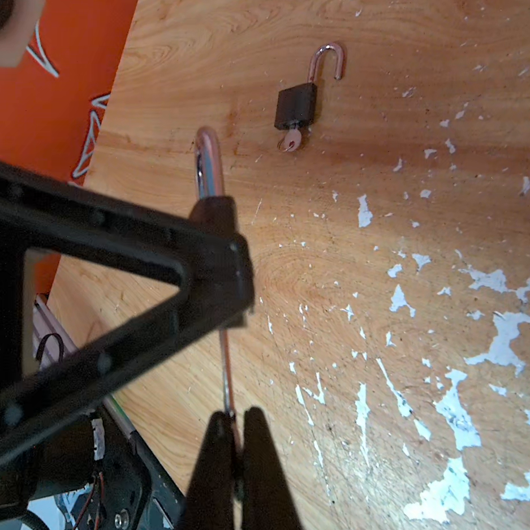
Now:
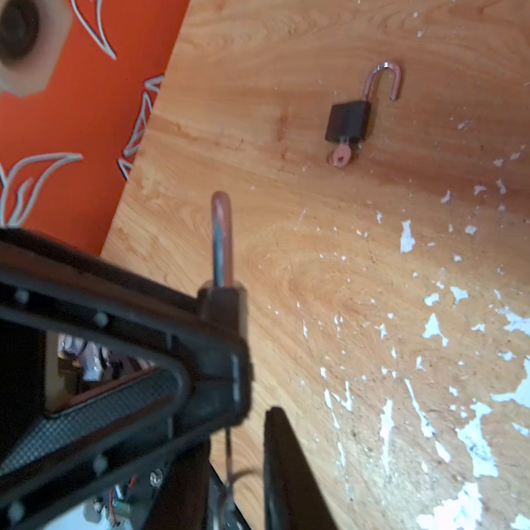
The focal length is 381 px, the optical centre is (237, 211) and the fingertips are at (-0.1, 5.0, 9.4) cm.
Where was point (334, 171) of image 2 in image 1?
[286, 158]
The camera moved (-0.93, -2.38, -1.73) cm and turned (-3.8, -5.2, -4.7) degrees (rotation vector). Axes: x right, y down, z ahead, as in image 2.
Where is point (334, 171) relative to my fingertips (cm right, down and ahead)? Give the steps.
In image 1: (286, 158)
Lens distortion: small
Without the rotation = (286, 158) rotated by (3.8, 5.2, 4.7) degrees = (328, 137)
Disparity in y = 137 - 171 = -34 px
Pixels from centre = 137 - 211 = -74 px
Depth = (focal length * move down - pixels from centre * move ahead) / disparity = (381 * (-2.38) - (-74) * (-1.73)) / (-34) = (-906.78 - 128.02) / (-34) = -1034.8 / (-34) = 30.4 cm
Right of the camera: about 7.6 cm
Down from the camera: about -3.0 cm
From the fingertips = (right, down, depth) - fingertips = (7.6, -3.0, 30.4) - (-0.1, 5.0, 9.4) = (7.7, -8.0, 21.0) cm
Between the fingers? no
